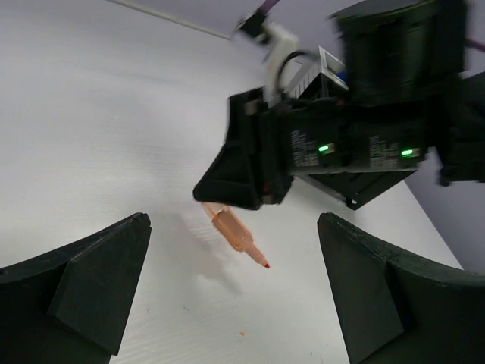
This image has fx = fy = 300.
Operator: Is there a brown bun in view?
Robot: no
